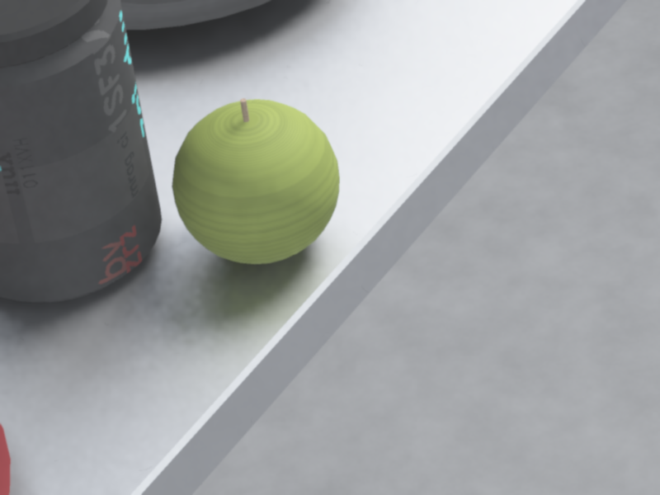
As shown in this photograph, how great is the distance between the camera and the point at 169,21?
1.073 metres

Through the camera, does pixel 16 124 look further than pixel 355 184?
No

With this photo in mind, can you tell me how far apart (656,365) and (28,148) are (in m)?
1.390

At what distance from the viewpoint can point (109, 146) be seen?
0.919 m

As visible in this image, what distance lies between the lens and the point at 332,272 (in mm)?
954

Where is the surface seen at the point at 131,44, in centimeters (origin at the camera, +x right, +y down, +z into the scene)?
(-9.4, -9.6, 109.4)

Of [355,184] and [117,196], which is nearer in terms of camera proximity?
[117,196]

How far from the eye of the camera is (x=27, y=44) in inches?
34.40

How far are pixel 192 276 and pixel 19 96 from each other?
122mm

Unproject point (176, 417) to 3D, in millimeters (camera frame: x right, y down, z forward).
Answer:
(-60, 66, 898)

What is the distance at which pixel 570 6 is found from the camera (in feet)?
3.548

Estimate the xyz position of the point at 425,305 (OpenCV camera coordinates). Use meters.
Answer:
(0.095, 0.058, 2.311)

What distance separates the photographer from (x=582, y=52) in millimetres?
2609

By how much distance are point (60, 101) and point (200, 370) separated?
12.0 centimetres

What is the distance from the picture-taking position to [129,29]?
1.068m

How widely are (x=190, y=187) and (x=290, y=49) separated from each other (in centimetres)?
16.6

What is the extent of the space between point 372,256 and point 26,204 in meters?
0.153

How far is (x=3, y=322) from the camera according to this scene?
95.1cm

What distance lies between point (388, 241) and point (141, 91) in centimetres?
15.3

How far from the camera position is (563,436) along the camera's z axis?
2153 millimetres
